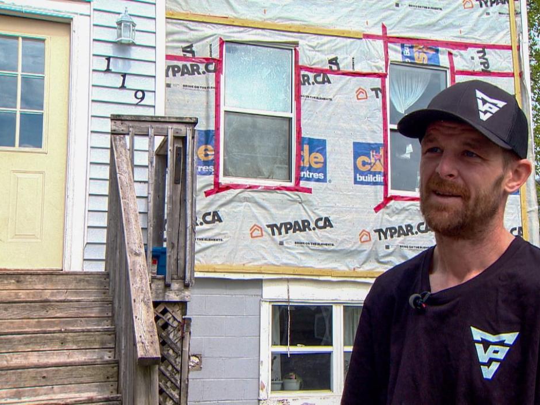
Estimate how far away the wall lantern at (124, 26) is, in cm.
716.0
